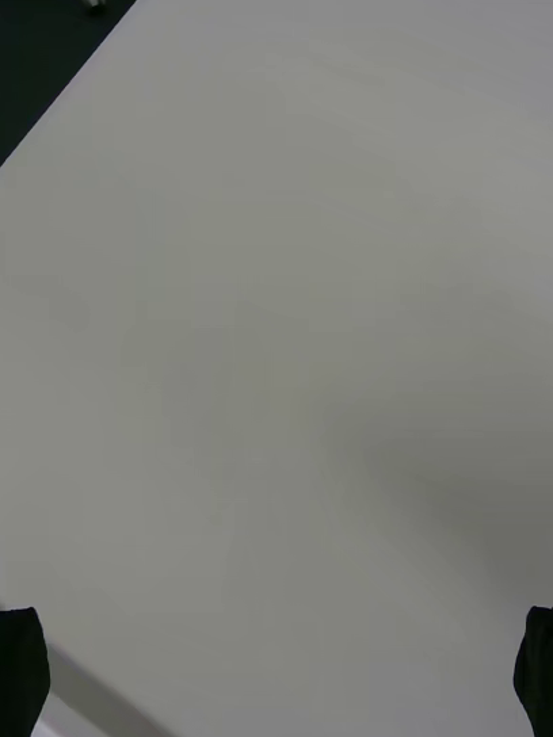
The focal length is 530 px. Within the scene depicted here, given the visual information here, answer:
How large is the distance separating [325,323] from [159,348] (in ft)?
0.384

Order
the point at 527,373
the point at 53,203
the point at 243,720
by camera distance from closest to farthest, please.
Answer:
the point at 243,720 → the point at 527,373 → the point at 53,203

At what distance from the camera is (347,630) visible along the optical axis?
32.1cm

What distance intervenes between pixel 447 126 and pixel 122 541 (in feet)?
1.252

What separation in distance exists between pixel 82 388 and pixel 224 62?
0.286 metres

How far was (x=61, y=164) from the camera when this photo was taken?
0.412 meters

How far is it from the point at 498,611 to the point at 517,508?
6.3 cm

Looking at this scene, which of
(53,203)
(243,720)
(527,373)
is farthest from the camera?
(53,203)

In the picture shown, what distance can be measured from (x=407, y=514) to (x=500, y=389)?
104 mm

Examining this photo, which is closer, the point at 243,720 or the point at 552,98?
the point at 243,720

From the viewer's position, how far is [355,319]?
0.369 meters

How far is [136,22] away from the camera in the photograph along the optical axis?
0.444 m

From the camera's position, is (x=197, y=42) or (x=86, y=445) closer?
(x=86, y=445)

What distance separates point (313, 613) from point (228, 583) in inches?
2.18

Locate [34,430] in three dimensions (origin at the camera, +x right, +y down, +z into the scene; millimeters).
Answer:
(-164, 42, 361)

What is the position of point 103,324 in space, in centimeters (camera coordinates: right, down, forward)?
(-12.2, -3.1, 37.8)

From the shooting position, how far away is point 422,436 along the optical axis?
13.65 inches

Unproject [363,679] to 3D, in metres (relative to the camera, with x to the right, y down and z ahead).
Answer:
(0.052, 0.185, 0.314)

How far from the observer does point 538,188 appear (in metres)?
0.387

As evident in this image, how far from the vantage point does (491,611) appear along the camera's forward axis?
31.9cm

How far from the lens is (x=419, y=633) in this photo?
31.8cm

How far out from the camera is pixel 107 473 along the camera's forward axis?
35.2cm

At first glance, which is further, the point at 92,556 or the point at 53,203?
the point at 53,203
